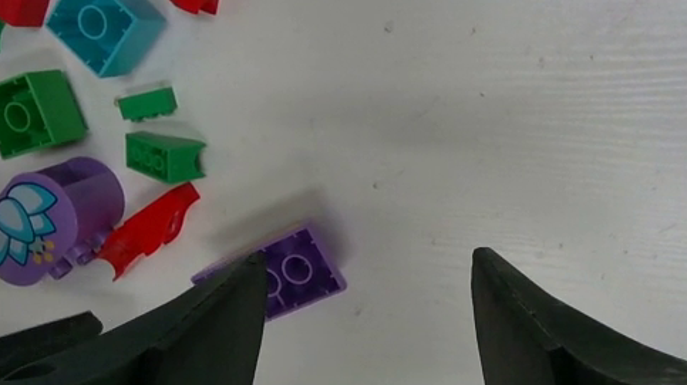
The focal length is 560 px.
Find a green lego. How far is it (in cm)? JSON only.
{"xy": [30, 110], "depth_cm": 24.1}
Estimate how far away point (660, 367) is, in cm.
7.0
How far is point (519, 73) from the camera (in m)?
0.212
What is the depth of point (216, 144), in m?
0.248
